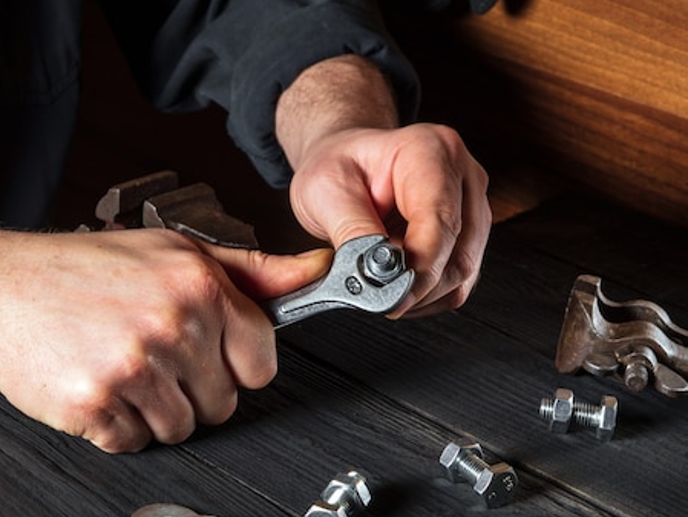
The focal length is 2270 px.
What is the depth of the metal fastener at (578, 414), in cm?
82.4
